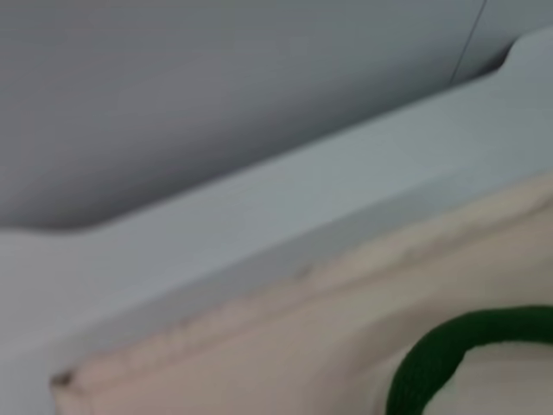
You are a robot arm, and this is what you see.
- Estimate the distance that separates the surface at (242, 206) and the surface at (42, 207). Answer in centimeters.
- 11.6 centimeters
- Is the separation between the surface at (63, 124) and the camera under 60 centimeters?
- yes
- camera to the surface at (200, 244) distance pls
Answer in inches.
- 11.5 inches
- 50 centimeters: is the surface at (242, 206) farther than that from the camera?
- no
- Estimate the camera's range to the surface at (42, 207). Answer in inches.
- 12.2 inches
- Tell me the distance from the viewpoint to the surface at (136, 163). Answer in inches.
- 12.4 inches
